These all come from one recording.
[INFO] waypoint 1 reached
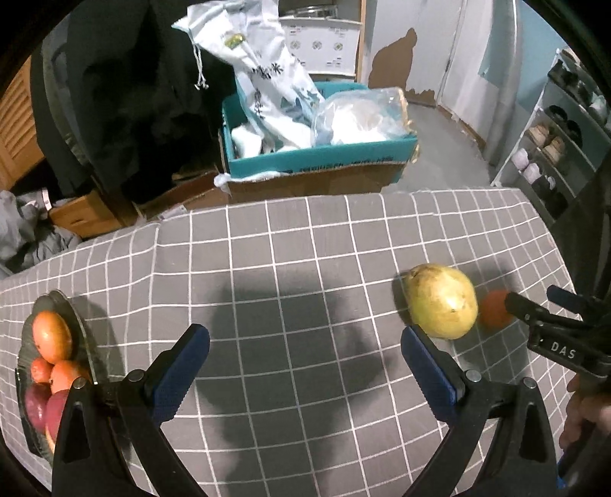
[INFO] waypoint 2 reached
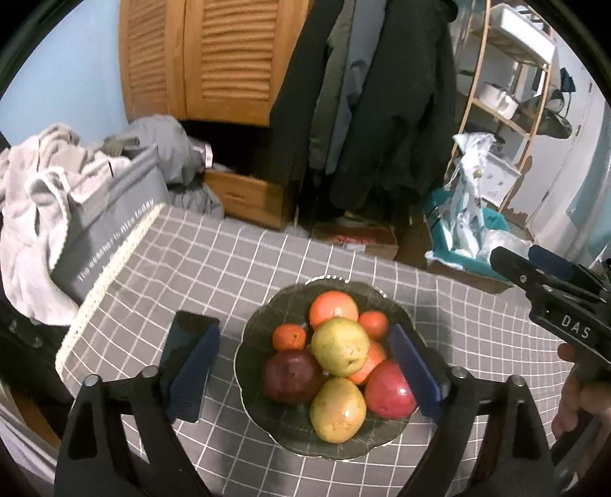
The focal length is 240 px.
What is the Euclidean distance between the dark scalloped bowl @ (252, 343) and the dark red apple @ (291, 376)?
approx. 7.1 cm
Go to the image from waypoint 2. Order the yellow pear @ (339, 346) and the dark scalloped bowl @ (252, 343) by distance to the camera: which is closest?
the yellow pear
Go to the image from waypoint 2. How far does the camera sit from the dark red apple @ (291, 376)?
approx. 23.3 cm
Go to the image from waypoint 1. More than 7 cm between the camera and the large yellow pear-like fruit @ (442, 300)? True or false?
true
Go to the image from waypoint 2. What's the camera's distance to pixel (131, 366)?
approx. 24.4 cm
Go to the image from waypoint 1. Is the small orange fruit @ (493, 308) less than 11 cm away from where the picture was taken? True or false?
false
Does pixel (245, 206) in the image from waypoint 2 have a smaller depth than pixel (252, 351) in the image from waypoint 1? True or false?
false
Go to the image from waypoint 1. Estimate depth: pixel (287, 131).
approx. 36.9 cm
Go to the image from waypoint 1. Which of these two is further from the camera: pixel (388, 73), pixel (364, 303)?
pixel (388, 73)
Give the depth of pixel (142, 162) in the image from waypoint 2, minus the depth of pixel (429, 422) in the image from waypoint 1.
19.3 cm
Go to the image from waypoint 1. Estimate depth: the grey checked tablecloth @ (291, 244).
approx. 22.7 cm
